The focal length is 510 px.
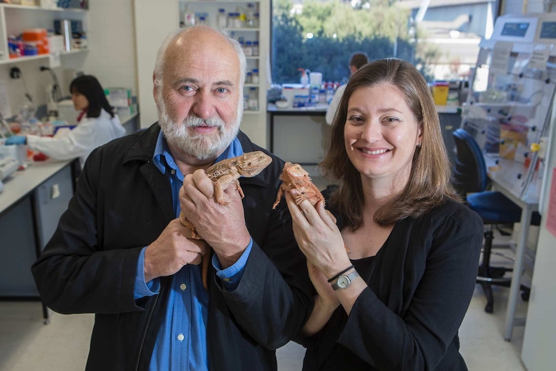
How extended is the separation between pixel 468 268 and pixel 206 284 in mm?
726

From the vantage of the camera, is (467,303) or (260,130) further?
(260,130)

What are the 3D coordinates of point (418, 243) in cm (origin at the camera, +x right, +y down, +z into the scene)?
(39, 16, 143)

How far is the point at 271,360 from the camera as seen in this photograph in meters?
1.55

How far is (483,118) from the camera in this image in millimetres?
4496

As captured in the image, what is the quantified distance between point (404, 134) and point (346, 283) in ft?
1.50

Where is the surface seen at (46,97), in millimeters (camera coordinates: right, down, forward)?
(-2469, -944, 5473)

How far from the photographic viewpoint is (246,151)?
1.64 m

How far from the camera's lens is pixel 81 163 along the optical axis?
167 inches

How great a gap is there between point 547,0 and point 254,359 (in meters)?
3.82

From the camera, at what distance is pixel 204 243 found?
4.52 feet

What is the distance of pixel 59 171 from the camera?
3932mm

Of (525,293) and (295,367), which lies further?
(525,293)

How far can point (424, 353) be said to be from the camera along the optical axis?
136cm

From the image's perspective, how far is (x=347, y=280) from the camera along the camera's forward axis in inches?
53.2

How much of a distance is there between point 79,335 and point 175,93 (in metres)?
2.59

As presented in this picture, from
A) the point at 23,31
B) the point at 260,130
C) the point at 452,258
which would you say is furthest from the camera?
the point at 260,130

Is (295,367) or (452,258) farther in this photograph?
(295,367)

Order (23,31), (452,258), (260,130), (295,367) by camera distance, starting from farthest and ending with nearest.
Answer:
(260,130) → (23,31) → (295,367) → (452,258)

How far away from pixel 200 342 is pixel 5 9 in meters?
4.53

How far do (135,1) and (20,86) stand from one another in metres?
1.91

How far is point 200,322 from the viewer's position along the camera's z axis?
1437 millimetres

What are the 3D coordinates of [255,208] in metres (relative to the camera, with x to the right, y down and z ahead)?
(-0.07, 0.07, 1.53)
